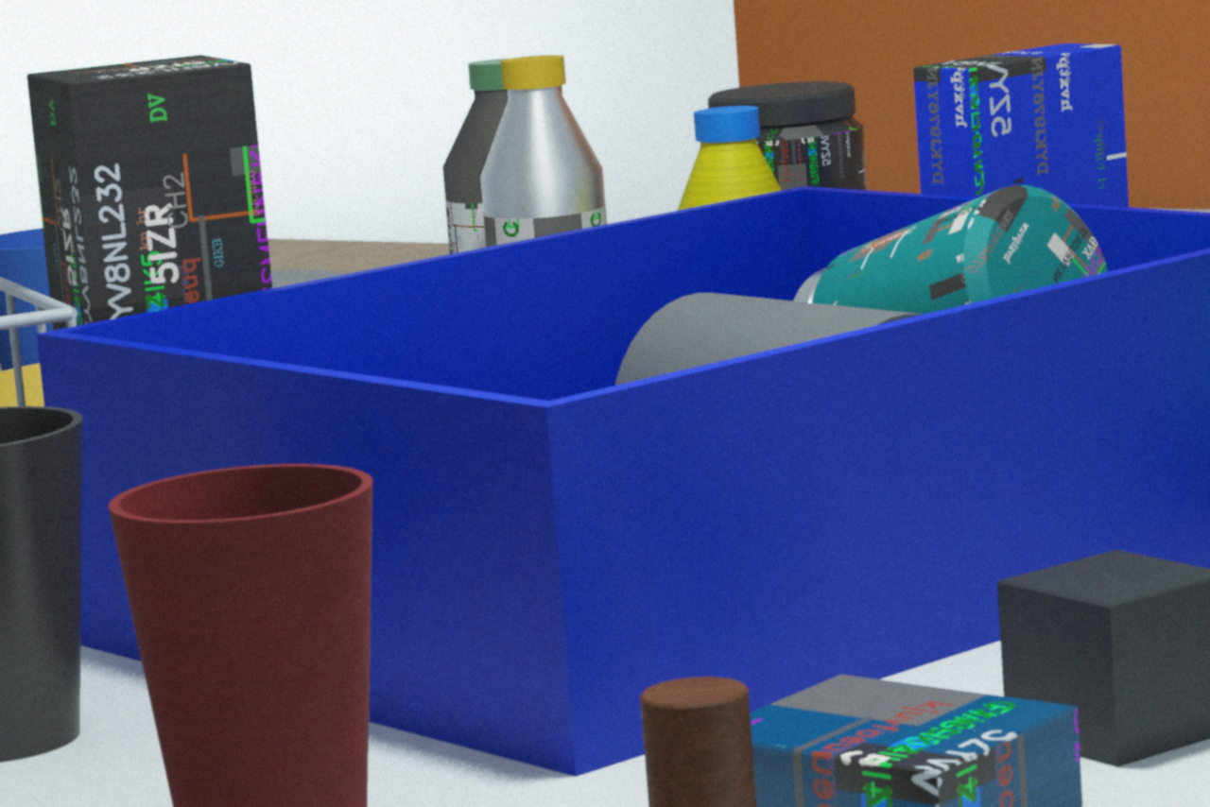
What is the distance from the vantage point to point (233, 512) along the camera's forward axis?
1078 mm

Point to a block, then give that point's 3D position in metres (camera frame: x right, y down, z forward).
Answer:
[1113, 650], at (0.155, 0.076, 1.080)

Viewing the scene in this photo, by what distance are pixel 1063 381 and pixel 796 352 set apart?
0.13 meters

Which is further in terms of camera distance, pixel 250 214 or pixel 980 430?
pixel 250 214

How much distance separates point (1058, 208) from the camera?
1.34 metres

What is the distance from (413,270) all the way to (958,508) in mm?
300

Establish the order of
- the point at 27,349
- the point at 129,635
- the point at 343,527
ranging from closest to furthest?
the point at 343,527 → the point at 129,635 → the point at 27,349

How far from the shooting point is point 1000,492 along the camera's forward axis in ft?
4.07

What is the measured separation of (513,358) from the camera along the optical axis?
1.47 m

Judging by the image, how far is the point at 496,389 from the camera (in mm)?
1464

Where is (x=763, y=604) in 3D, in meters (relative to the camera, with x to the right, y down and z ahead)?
(0.052, 0.067, 1.169)

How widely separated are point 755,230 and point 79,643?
450 millimetres

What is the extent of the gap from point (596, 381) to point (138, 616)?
1.614 ft

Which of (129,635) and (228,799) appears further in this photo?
(129,635)

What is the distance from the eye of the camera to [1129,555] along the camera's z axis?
44.81 inches

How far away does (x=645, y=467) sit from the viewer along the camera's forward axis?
112.9 cm

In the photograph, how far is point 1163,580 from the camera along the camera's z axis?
3.616 feet

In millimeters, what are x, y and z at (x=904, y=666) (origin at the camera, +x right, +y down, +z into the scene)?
(103, 91, 1215)
